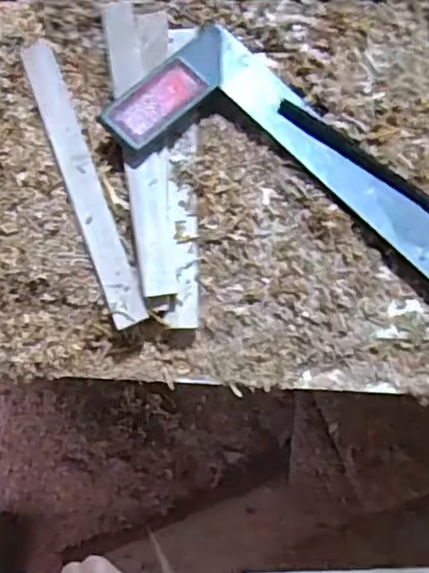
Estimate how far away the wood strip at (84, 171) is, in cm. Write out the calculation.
Edges: (32, 44), (133, 324)
Physical size ≈ 21.7 cm
Size in the image = √((133 - 32)² + (324 - 44)²) = 298 px
Focal length ≈ 620 px
Distance from the camera = focal length × physical size / size in the image = 620 × 21.7 / 298 = 45.1 cm
